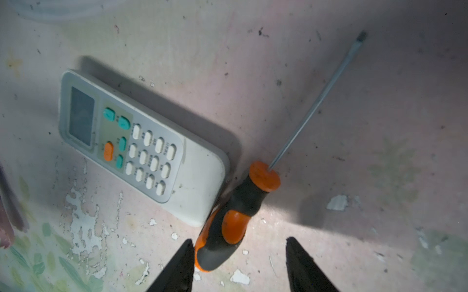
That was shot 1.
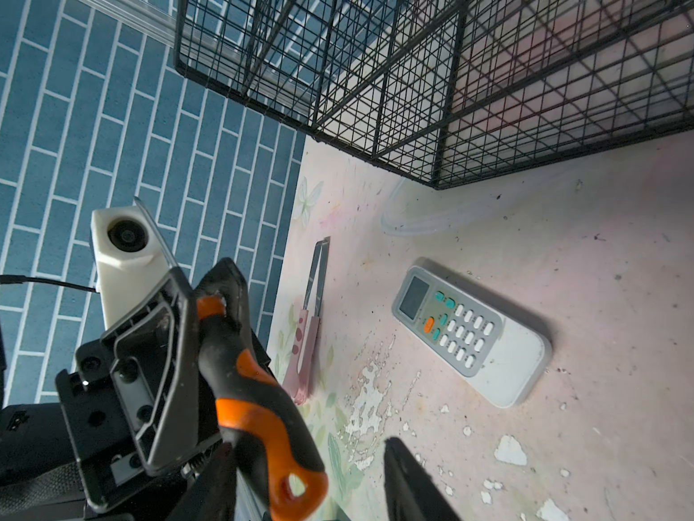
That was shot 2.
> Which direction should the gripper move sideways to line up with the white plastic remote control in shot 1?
Left
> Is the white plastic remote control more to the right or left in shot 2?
Right
